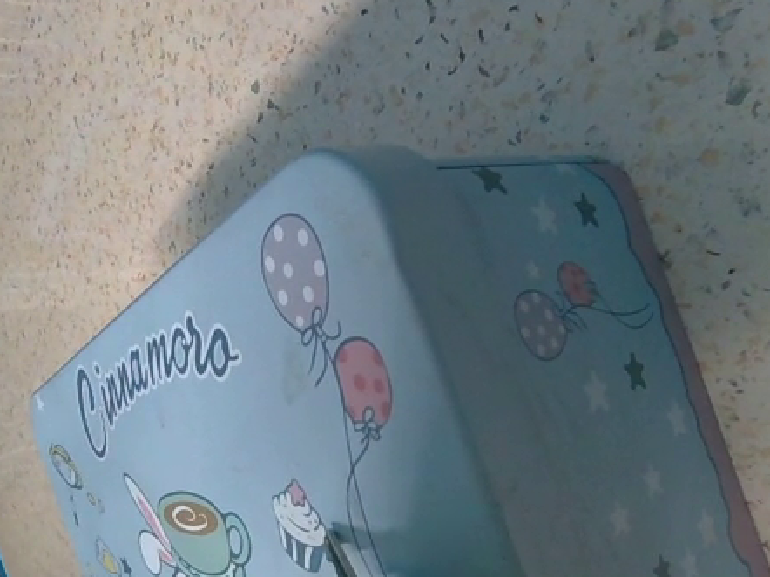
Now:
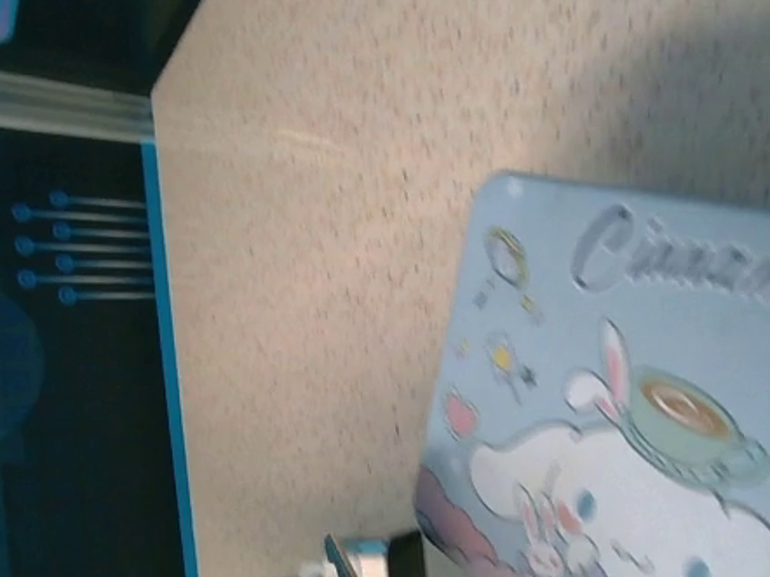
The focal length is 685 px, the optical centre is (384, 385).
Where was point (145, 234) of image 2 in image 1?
out of view
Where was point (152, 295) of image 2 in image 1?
out of view
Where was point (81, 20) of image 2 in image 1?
out of view
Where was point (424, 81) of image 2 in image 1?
[100, 245]
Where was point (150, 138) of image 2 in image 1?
out of view
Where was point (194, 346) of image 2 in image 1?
[7, 537]
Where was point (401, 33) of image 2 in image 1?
[67, 198]
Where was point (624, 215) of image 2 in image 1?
moved
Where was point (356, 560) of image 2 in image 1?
moved
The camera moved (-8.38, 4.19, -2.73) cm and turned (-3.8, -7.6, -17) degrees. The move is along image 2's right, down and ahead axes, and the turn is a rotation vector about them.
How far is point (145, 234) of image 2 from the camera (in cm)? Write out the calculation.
In image 1: out of view, so can't triangulate
Depth by eye ≈ 80.4 cm
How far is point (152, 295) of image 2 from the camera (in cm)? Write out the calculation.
In image 1: out of view, so can't triangulate
Depth by eye ≈ 80.1 cm
